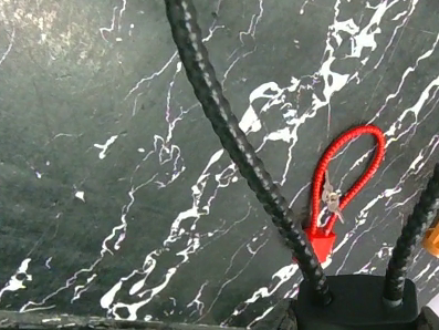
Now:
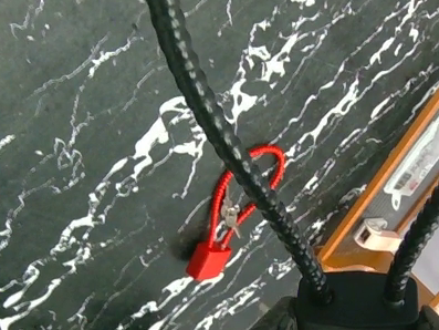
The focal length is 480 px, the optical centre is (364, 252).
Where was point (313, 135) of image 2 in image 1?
[414, 111]
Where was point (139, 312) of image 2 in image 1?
[252, 298]
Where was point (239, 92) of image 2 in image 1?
[329, 72]
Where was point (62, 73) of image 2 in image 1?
[152, 71]
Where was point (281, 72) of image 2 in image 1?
[372, 46]
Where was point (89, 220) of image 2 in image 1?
[194, 212]
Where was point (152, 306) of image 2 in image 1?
[263, 292]
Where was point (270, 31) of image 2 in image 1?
[356, 2]
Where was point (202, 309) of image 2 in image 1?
hidden
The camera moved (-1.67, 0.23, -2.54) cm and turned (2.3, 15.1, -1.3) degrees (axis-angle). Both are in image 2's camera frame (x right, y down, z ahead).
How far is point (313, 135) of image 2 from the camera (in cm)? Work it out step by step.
Match in image 1: (414, 111)
Lens distortion: small
Corrected for the turn = (414, 111) rotated by (-2.3, -15.1, 1.3) degrees = (290, 131)
Shift in x = 290 - 313 = -23 px
Pixels from centre = 290 - 364 = -74 px
Depth = (focal length * move right - pixels from centre * move ahead) / shift = (480 * (-1.67) - (-74) * (-2.54)) / (-23) = (-801.6 - 187.96) / (-23) = -989.56 / (-23) = 43.0 cm
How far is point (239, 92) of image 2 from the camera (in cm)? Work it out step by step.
Match in image 1: (329, 72)
Lens distortion: small
Corrected for the turn = (329, 72) rotated by (-2.3, -15.1, 1.3) degrees = (202, 82)
Shift in x = 202 - 239 = -37 px
Pixels from centre = 202 - 364 = -162 px
Depth = (focal length * move right - pixels from centre * move ahead) / shift = (480 * (-1.67) - (-162) * (-2.54)) / (-37) = (-801.6 - 411.48) / (-37) = -1213.08 / (-37) = 32.8 cm
